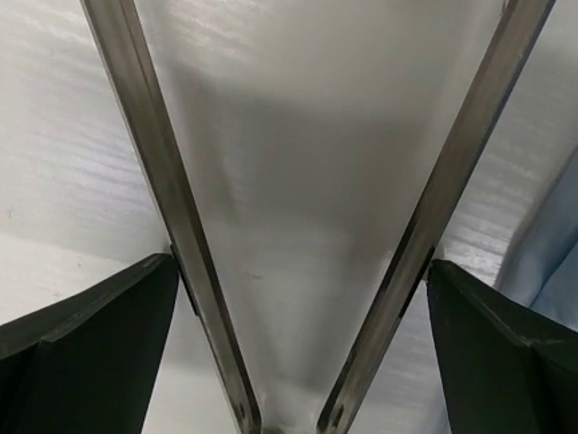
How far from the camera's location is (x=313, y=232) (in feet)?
0.48

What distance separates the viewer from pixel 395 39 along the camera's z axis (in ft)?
0.39

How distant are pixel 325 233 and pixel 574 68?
0.244ft

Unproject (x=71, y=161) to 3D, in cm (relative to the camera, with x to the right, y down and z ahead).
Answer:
(-5.7, -1.5, 14.0)

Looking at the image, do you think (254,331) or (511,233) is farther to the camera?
(254,331)

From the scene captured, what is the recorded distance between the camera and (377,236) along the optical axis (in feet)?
0.48

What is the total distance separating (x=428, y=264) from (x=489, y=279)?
0.02 m

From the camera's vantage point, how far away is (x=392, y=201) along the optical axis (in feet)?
0.46

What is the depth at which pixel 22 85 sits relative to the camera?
0.13 meters

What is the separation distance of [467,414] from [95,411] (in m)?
0.07

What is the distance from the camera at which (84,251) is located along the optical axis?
15.3 cm

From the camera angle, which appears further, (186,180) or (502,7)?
(186,180)

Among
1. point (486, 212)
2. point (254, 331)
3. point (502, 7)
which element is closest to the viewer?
point (502, 7)

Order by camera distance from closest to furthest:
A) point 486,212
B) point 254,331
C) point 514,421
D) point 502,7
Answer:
point 514,421 < point 502,7 < point 486,212 < point 254,331

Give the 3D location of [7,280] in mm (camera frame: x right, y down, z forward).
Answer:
(-83, 19, 159)

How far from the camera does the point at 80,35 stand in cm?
12.5

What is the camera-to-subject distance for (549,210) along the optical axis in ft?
0.44

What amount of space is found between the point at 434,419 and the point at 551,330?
0.325ft

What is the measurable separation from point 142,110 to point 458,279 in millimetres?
87

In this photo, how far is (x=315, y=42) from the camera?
122 mm

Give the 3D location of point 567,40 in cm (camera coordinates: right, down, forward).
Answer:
(6.5, -4.1, 11.7)

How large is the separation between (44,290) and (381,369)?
0.11 m

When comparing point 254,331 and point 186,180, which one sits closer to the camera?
point 186,180
